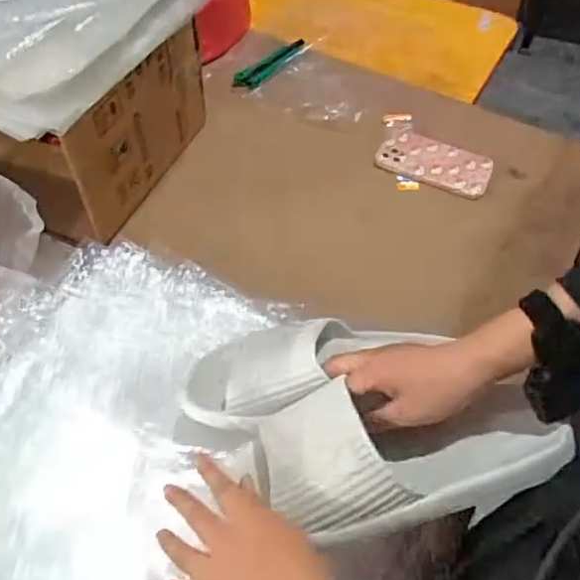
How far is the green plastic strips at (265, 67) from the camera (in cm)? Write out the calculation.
Edges: (232, 86), (306, 45)
Real size parallel to the image plane ≈ 14.6 cm
Apparent size = √((306 − 232)² + (86 − 45)²) = 85 px
Focal length ≈ 600 px
Depth = focal length × real size ÷ apparent size = 600 × 14.6 ÷ 85 = 103.1 cm
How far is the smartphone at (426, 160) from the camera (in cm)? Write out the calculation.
Edges: (379, 145), (489, 184)
Real size parallel to the image plane ≈ 17.0 cm
Apparent size = √((489 − 379)² + (184 − 145)²) = 117 px
Depth = focal length × real size ÷ apparent size = 600 × 17.0 ÷ 117 = 87.2 cm
